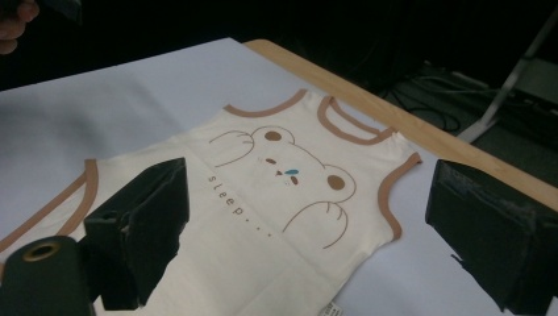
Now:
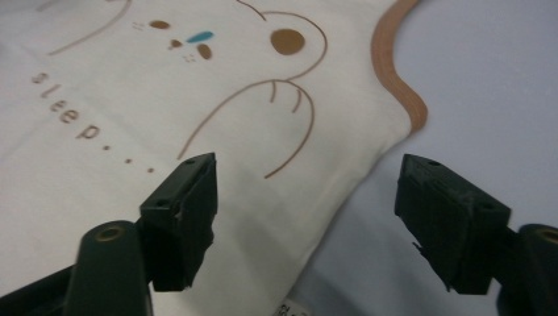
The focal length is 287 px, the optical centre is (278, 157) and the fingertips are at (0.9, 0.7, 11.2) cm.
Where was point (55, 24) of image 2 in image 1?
[217, 150]
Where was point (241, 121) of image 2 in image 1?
[312, 219]
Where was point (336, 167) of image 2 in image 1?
[356, 249]
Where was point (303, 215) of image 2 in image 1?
[341, 267]
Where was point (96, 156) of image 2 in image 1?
[242, 223]
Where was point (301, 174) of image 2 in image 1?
[340, 249]
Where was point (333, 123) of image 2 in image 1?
[356, 228]
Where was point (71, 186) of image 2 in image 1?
[232, 236]
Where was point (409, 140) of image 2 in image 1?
[392, 243]
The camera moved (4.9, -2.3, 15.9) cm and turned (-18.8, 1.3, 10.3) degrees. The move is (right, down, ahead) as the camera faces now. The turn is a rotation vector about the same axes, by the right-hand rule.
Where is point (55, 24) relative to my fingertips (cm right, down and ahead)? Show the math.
Same point in image 1: (217, 150)
Lens distortion: small
Without the rotation = (217, 150) rotated by (18.8, -1.3, -10.3) degrees = (197, 64)
Disparity in x = 197 - 55 = 142 px
Pixels from centre = 197 - 278 = -81 px
Depth = (focal length · move right - pixels from centre · move ahead) / disparity = (287 · 4.9 - (-81) · 15.9) / 142 = (1406.3 - (-1287.9)) / 142 = 2694.2 / 142 = 19.0 cm
Right of the camera ≈ -14.9 cm
Down from the camera ≈ -8.9 cm
Offset = (right, down, depth) - fingertips = (-14.9, -8.9, 19.0) - (0.9, 0.7, 11.2) = (-15.8, -9.6, 7.8) cm
Would closing now pinch that exact spot? no
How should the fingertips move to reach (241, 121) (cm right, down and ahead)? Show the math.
Same point in image 1: (312, 219)
Lens distortion: small
Without the rotation = (312, 219) rotated by (18.8, -1.3, -10.3) degrees = (307, 118)
Disparity in x = 307 - 241 = 66 px
Pixels from centre = 307 - 278 = 29 px
Depth = (focal length · move right - pixels from centre · move ahead) / disparity = (287 · 4.9 - 29 · 15.9) / 66 = (1406.3 - 461.1) / 66 = 945.2 / 66 = 14.3 cm
Right of the camera = (x - centre x) · depth / focal length = (241 - 278) · 14.3 / 287 = -1.8 cm
Down from the camera = (y - centre y) · depth / focal length = (121 - 157) · 14.3 / 287 = -1.8 cm
Offset = (right, down, depth) - fingertips = (-1.8, -1.8, 14.3) - (0.9, 0.7, 11.2) = (-2.7, -2.5, 3.1) cm
Would closing now pinch that exact spot? no
